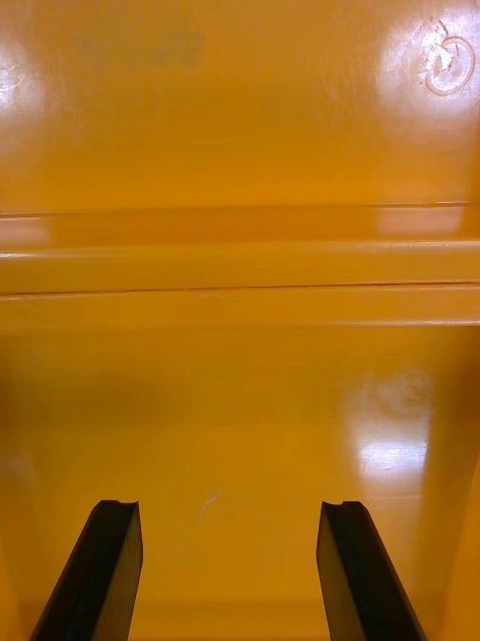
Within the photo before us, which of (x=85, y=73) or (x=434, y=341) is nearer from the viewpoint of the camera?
(x=85, y=73)

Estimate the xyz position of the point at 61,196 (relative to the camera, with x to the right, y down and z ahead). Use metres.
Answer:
(-0.083, -0.058, 0.183)

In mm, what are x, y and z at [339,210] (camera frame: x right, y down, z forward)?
(46, -50, 185)

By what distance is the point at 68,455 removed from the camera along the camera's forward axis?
23.5 cm

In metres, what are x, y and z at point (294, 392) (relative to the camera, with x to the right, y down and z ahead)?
(0.030, 0.040, 0.223)

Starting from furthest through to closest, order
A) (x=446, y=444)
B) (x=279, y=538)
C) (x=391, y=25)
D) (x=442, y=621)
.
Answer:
(x=442, y=621) > (x=279, y=538) > (x=446, y=444) > (x=391, y=25)

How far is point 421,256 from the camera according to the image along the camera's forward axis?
132 millimetres

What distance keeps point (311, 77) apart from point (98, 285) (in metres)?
0.125

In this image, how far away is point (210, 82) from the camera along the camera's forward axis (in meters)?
0.168

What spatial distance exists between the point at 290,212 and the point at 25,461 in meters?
0.208

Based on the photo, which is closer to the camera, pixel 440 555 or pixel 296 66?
pixel 296 66

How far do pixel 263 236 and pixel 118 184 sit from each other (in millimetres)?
84

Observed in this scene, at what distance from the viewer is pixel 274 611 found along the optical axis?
0.937ft

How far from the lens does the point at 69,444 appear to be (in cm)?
23.2

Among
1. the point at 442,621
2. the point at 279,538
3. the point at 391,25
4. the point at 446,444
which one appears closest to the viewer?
the point at 391,25

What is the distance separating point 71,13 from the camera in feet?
0.519

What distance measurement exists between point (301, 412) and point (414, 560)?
0.478 feet

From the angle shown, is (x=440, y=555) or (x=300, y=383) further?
(x=440, y=555)

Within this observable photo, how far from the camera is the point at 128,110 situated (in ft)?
0.562

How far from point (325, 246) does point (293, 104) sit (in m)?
0.081

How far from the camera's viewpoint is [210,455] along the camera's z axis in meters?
0.237

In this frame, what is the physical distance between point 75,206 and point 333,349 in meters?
0.147

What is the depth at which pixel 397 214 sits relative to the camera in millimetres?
172
